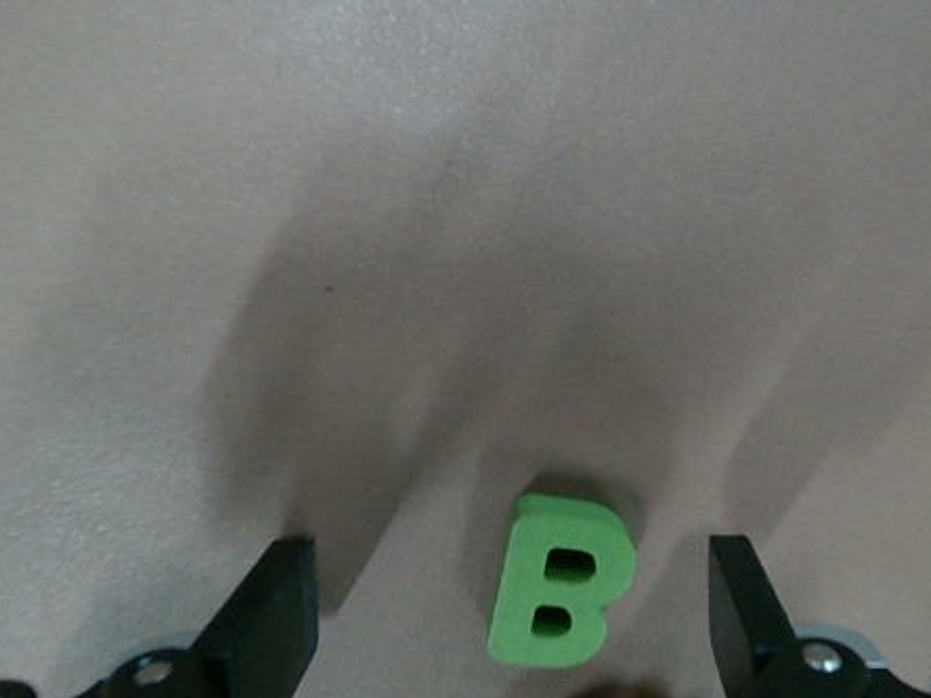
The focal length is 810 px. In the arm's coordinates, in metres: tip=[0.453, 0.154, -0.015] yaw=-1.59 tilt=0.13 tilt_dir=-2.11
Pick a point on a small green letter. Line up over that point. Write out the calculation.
Small green letter: at (571, 552)
Spot straight below the gripper: (511, 562)
Error right in the image ≈ 0.011 m
Error up in the image ≈ 0.006 m
Image right, in the arm's axes = (cos(yaw), sin(yaw)) = (cos(-1.59), sin(-1.59)) = (-0.019, -1.000)
Image up, in the arm's axes = (-sin(yaw), cos(yaw)) = (1.000, -0.019)
Move = error right × image right + error up × image up = 0.011 × (-0.019, -1.000) + 0.006 × (1.000, -0.019) = (0.006, -0.011) m
New position = tip + move = (0.453, 0.154) + (0.006, -0.011) = (0.459, 0.143) m
Distance to move = √(0.006² + (-0.011)²) = 0.013 m
Lined up before the move (within 0.02 m)? 0.013 < 0.02, so yes
